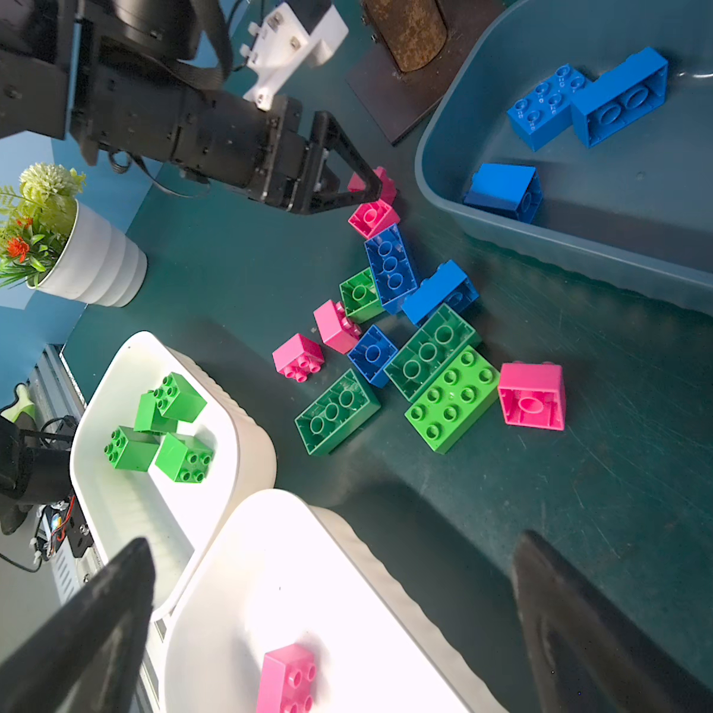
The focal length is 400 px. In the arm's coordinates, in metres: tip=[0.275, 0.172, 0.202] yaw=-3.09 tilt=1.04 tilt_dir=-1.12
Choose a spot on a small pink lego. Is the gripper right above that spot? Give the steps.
Small pink lego: at (533, 397)
Where the gripper would land: (496, 539)
Error right in the image ≈ 0.040 m
Error up in the image ≈ 0.068 m
Image right, in the arm's axes = (cos(yaw), sin(yaw)) = (cos(-3.09), sin(-3.09)) = (-0.999, -0.052)
Image up, in the arm's axes = (-sin(yaw), cos(yaw)) = (0.052, -0.999)
Move = error right × image right + error up × image up = 0.040 × (-0.999, -0.052) + 0.068 × (0.052, -0.999) = (-0.036, -0.070) m
Target = tip + move = (0.275, 0.172) + (-0.036, -0.070) = (0.239, 0.102) m
Length of the move = √((-0.036)² + (-0.070)²) = 0.079 m
Lined up (within 0.02 m)? 0.079 ≥ 0.02, so no
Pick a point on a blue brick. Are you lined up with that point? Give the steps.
Blue brick: at (628, 92)
Where the gripper would land: (496, 539)
Error right in the image ≈ 0.133 m
Error up in the image ≈ 0.239 m
Image right, in the arm's axes = (cos(yaw), sin(yaw)) = (cos(-3.09), sin(-3.09)) = (-0.999, -0.052)
Image up, in the arm's axes = (-sin(yaw), cos(yaw)) = (0.052, -0.999)
Move = error right × image right + error up × image up = 0.133 × (-0.999, -0.052) + 0.239 × (0.052, -0.999) = (-0.120, -0.246) m
Target = tip + move = (0.275, 0.172) + (-0.120, -0.246) = (0.155, -0.074) m
Length of the move = √((-0.120)² + (-0.246)²) = 0.274 m
Lined up (within 0.02 m)? 0.274 ≥ 0.02, so no
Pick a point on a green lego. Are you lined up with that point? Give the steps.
Green lego: at (347, 404)
Where the gripper would land: (496, 539)
Error right in the image ≈ -0.092 m
Error up in the image ≈ 0.089 m
Image right, in the arm's axes = (cos(yaw), sin(yaw)) = (cos(-3.09), sin(-3.09)) = (-0.999, -0.052)
Image up, in the arm's axes = (-sin(yaw), cos(yaw)) = (0.052, -0.999)
Move = error right × image right + error up × image up = -0.092 × (-0.999, -0.052) + 0.089 × (0.052, -0.999) = (0.097, -0.084) m
Target = tip + move = (0.275, 0.172) + (0.097, -0.084) = (0.372, 0.088) m
Length of the move = √(0.097² + (-0.084)²) = 0.128 m
Lined up (within 0.02 m)? 0.128 ≥ 0.02, so no
